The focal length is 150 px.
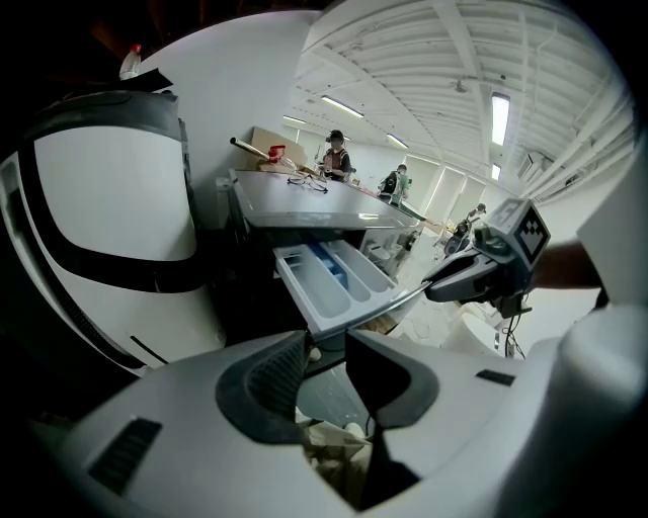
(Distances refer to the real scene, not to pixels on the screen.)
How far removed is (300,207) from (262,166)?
69.4 centimetres

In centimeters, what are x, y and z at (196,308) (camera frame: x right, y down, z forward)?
(-36.4, 14.8, 35.1)

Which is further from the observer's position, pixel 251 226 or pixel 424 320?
pixel 424 320

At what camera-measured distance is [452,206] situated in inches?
178.40

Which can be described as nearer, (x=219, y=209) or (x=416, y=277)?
(x=219, y=209)

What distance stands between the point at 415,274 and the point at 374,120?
15.067 ft

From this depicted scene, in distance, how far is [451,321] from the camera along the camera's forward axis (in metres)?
1.751

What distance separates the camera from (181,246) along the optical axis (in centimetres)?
28.7

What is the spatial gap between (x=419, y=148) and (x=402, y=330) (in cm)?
599.3

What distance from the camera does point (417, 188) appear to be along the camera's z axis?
16.785 ft

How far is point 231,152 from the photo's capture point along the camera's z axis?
1.089m

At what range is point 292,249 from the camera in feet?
0.746

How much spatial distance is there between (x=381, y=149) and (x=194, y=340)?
724.8 cm

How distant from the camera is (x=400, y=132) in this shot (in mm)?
3685

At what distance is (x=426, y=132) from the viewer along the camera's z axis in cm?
295.4

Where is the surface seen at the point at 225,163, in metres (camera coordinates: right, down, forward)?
(-0.895, -0.850, 1.113)

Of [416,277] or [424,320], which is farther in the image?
[416,277]
